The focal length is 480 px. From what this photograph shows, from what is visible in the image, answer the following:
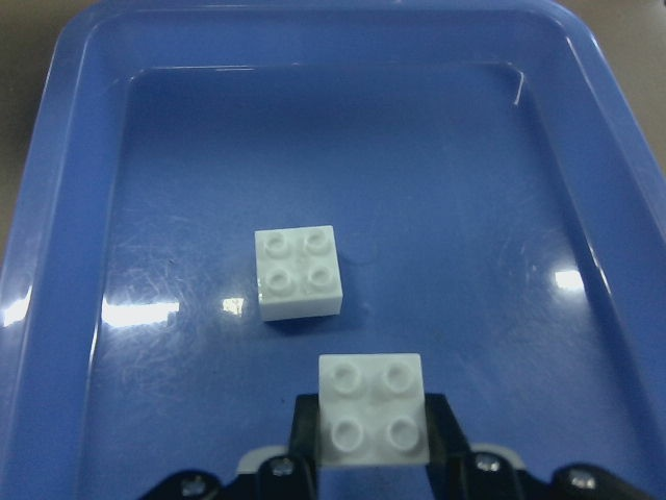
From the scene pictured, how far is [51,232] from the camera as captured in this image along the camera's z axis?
7.07 inches

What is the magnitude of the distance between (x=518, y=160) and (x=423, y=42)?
0.082 meters

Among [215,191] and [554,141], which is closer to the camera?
[215,191]

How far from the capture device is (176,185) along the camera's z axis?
0.223 metres

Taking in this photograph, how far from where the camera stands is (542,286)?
0.211 metres

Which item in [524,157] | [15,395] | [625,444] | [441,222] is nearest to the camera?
[15,395]

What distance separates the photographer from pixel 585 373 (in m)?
0.193

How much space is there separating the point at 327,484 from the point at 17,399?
4.12 inches

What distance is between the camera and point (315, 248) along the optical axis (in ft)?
0.621

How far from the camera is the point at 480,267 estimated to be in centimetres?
21.4

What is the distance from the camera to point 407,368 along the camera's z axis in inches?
5.93

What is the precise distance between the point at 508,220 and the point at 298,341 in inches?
4.46

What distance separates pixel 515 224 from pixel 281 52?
0.488 ft

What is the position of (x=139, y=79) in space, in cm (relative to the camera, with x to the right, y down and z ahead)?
(-10.2, -9.0, 25.2)

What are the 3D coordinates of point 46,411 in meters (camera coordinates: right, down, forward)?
(-0.095, 0.053, 0.158)

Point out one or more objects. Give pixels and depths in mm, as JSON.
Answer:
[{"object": "white four-stud block", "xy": [373, 405], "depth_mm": 146}, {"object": "blue tray", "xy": [312, 21], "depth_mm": 243}]

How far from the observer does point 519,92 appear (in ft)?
0.869

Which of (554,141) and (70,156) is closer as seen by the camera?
(70,156)
